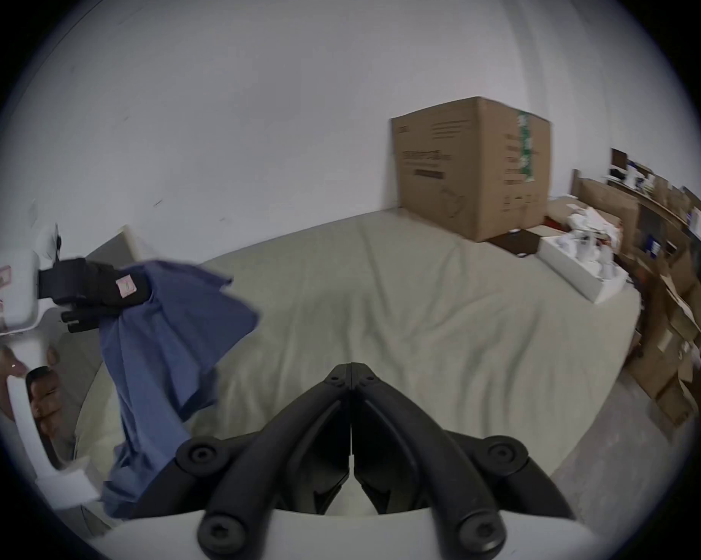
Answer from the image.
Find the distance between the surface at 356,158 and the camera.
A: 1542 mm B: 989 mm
B
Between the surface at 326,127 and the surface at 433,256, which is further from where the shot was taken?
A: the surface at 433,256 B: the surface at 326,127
B
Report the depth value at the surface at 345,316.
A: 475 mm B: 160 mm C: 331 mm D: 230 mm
A
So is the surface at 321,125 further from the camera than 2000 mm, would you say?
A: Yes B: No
B
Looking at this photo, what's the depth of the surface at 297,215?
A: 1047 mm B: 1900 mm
A
